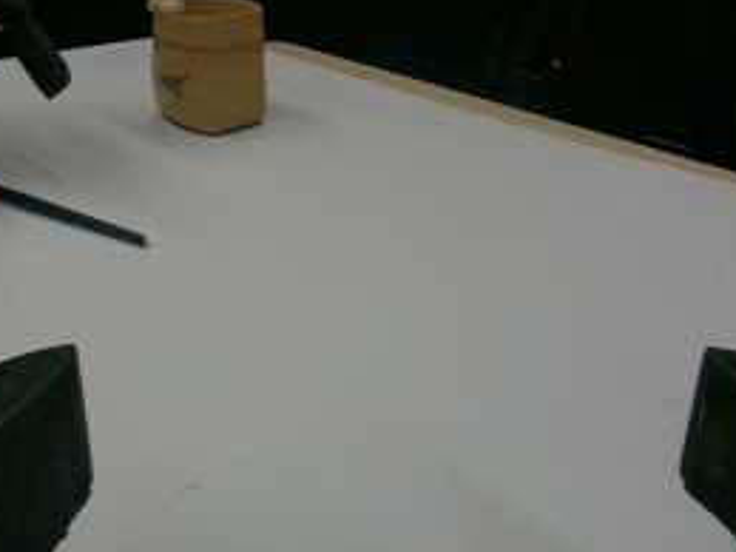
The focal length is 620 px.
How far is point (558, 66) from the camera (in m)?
1.802
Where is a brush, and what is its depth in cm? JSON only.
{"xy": [49, 209], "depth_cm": 33.1}
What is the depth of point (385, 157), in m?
0.417
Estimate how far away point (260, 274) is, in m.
0.291
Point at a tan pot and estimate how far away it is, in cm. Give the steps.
Location: (211, 61)
Opposite edges: (151, 64), (262, 59)
Apparent size = sqrt((262 - 151)**2 + (64 - 59)**2) = 111 px
Physical size ~ 7.5 cm
Depth = focal length * physical size / apparent size = 620 * 7.5 / 111 = 41.9 cm
